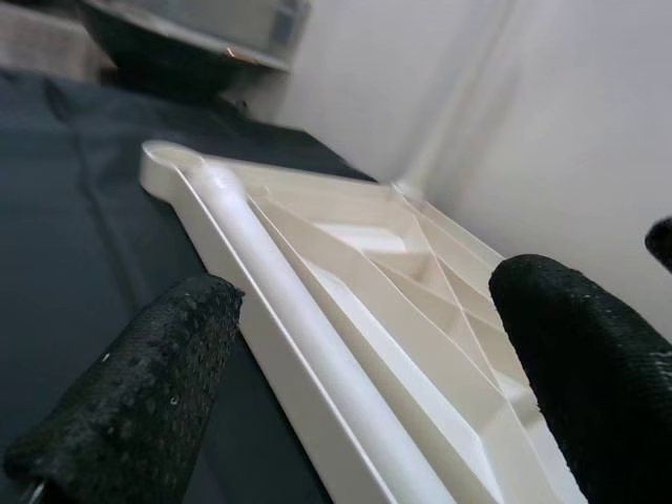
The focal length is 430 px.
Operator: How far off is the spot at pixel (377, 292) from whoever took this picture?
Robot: 36.9 cm.
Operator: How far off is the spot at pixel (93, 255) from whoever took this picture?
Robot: 29.8 cm.
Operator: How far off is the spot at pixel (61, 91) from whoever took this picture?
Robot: 54.6 cm.
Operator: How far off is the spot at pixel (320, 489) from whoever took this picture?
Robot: 20.8 cm.
